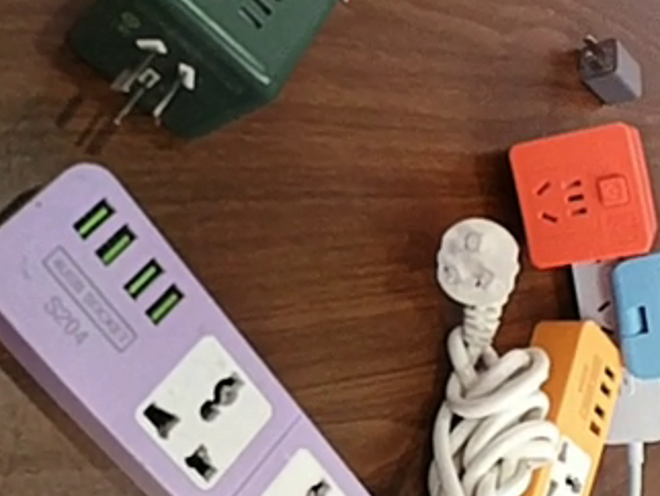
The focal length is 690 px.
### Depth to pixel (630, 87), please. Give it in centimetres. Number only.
40.9

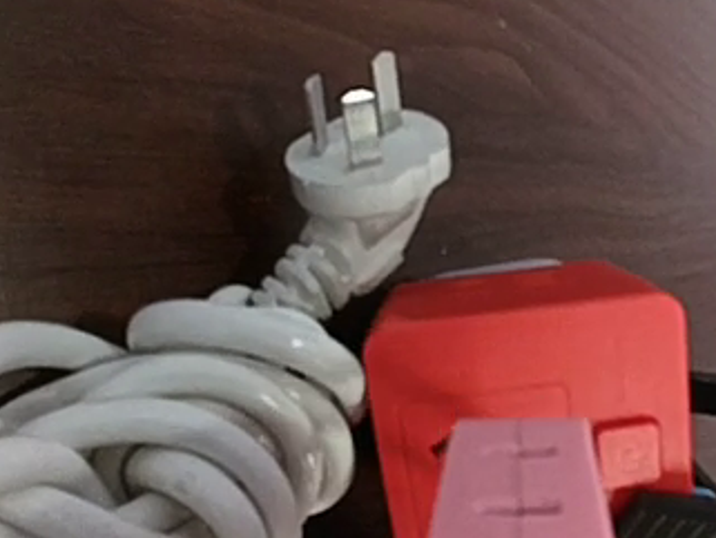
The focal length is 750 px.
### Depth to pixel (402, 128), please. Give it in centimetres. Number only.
16.2

